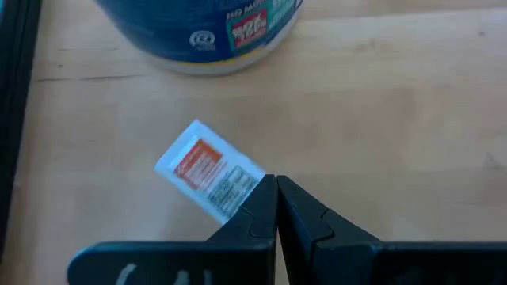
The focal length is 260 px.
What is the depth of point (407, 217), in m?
0.118
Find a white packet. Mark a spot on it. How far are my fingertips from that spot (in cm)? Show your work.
Where the fingertips would meet: pixel (279, 189), depth ≈ 11.0 cm
White packet: pixel (211, 172), depth ≈ 12.6 cm
Ahead = object depth - fingertip depth = 12.6 - 11.0 = 1.6 cm
Right of the fingertips ≈ -3.2 cm
Down from the fingertips ≈ -0.5 cm
Straight-line distance = √(ahead² + right² + down²) = √(1.6² + (-3.2)² + (-0.5)²) = 3.6 cm
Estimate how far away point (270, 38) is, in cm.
12.0
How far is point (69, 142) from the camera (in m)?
0.133
